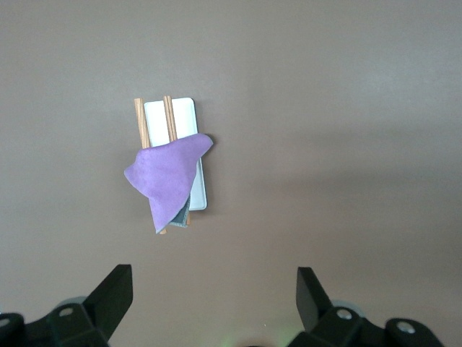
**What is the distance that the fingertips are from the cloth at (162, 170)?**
34.5 cm

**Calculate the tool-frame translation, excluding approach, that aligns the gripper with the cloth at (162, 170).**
left: 11.2 cm, up: 4.5 cm

